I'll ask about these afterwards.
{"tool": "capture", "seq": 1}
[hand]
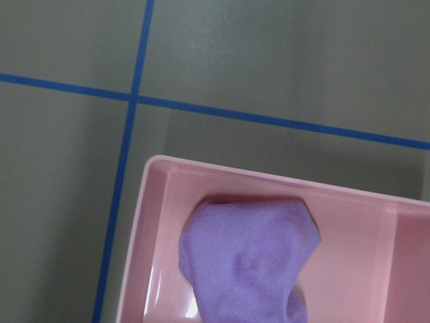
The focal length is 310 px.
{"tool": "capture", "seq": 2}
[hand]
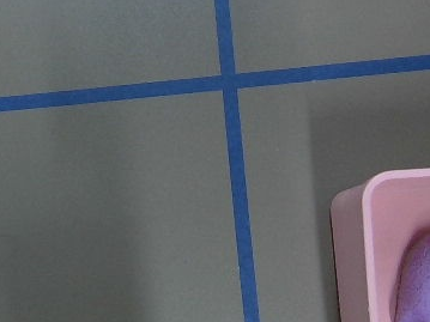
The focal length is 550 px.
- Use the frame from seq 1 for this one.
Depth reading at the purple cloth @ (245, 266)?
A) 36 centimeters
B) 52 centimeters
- A
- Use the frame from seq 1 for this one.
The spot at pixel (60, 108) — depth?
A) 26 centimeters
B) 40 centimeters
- B
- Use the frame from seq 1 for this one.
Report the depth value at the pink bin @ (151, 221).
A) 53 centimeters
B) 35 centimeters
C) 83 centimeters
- B
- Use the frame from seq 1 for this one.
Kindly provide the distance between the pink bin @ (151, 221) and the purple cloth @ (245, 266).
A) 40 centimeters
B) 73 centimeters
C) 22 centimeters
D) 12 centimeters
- D
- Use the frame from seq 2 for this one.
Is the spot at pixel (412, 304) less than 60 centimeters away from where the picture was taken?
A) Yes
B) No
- A
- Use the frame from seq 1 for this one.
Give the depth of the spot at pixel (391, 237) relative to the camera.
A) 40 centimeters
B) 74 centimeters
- A
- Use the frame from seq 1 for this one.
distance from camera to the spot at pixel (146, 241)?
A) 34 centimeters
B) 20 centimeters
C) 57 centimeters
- A
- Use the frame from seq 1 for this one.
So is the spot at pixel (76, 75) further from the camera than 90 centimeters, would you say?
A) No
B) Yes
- A
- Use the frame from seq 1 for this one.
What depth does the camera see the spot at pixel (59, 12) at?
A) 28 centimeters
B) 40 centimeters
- B
